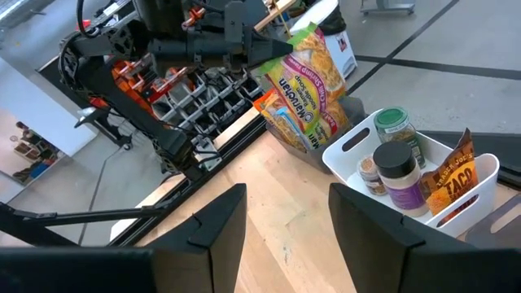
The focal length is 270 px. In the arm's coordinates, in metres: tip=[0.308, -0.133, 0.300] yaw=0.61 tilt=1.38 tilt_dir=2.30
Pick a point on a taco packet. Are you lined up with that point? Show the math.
Taco packet: pixel (456, 174)
Going straight down, the gripper lands: below the picture
Error right in the picture ≈ 0.113 m
Error up in the picture ≈ 0.139 m
Picture right, in the arm's axes = (cos(yaw), sin(yaw)) = (cos(0.61), sin(0.61)) = (0.820, 0.573)
Picture up, in the arm's axes = (-sin(yaw), cos(yaw)) = (-0.573, 0.820)
Move = error right × picture right + error up × picture up = 0.113 × (0.820, 0.573) + 0.139 × (-0.573, 0.820) = (0.013, 0.179) m
New position = tip + move = (0.308, -0.133) + (0.013, 0.179) = (0.321, 0.046) m
Distance to move = √(0.013² + 0.179²) = 0.179 m
Lined up (within 0.02 m)? 0.179 ≥ 0.02, so no
